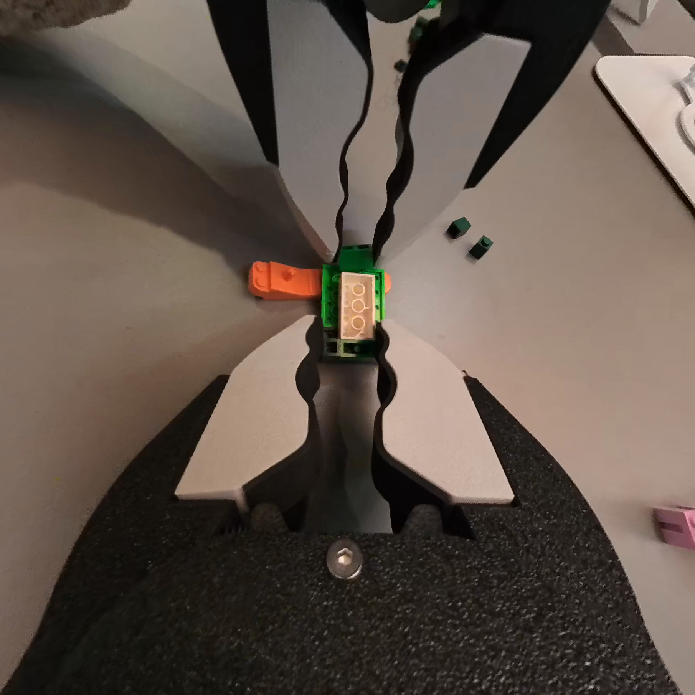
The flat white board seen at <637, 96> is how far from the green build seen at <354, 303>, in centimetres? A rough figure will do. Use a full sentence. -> The 3D distance between the green build seen at <354, 303> and the flat white board seen at <637, 96> comes to 35 centimetres.
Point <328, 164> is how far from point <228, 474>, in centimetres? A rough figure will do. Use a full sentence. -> The 3D distance between point <228, 474> and point <328, 164> comes to 10 centimetres.
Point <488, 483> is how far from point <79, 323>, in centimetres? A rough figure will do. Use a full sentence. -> The 3D distance between point <79, 323> and point <488, 483> comes to 17 centimetres.
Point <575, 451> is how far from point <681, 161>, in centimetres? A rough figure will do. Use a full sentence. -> The 3D distance between point <681, 161> and point <575, 451> comes to 28 centimetres.
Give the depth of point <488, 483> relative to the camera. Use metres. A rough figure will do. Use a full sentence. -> The depth of point <488, 483> is 0.06 metres.
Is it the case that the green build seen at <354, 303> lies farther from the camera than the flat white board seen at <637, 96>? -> no
